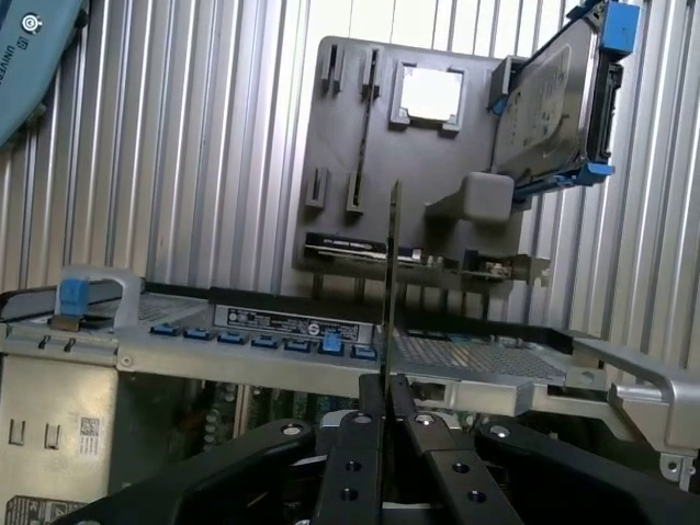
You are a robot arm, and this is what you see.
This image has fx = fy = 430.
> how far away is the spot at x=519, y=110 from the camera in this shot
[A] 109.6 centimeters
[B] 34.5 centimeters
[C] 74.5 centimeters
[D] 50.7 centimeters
B
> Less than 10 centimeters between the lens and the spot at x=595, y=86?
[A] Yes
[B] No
B
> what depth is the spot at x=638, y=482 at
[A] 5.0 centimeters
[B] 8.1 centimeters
B
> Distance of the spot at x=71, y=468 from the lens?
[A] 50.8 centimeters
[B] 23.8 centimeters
B
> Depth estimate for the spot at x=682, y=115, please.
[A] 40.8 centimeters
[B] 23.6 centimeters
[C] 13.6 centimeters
A
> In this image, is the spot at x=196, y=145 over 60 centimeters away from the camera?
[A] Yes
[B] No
B
